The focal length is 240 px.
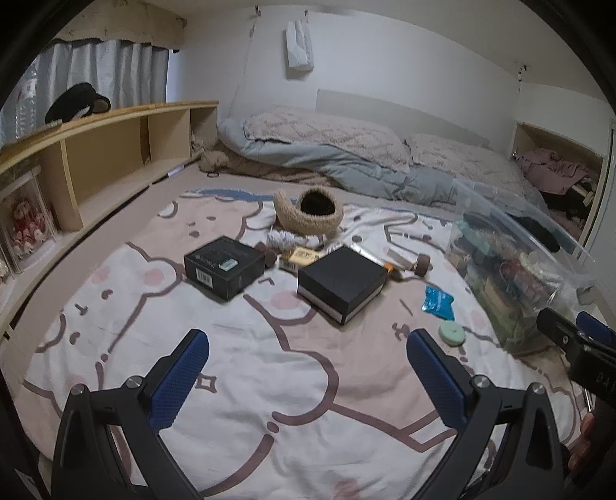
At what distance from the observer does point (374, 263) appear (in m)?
0.38

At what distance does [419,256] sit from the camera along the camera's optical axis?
17.22 inches

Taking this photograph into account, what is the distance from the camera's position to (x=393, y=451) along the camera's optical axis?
0.17m

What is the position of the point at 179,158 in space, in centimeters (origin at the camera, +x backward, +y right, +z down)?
(-92.6, -60.0, -50.0)

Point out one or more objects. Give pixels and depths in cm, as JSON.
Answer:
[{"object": "bear blanket", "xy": [270, 385], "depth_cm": 23.5}]

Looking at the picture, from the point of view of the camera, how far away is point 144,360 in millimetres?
221

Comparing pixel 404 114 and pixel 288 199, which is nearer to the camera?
pixel 288 199

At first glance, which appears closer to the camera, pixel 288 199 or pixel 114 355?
pixel 114 355

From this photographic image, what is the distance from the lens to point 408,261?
0.46 meters

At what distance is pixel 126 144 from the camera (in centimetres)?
71.9

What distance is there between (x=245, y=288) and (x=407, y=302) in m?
0.28

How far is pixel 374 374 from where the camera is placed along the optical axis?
0.842 feet

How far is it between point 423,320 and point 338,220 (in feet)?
0.85

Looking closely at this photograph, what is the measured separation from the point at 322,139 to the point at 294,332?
2.541ft

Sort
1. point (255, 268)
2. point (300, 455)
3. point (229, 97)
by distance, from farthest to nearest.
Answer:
point (229, 97) > point (255, 268) > point (300, 455)

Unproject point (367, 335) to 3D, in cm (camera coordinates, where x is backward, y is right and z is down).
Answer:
(-31.1, 8.5, 10.0)

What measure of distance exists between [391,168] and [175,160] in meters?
0.95

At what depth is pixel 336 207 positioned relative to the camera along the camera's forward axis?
1.621 ft
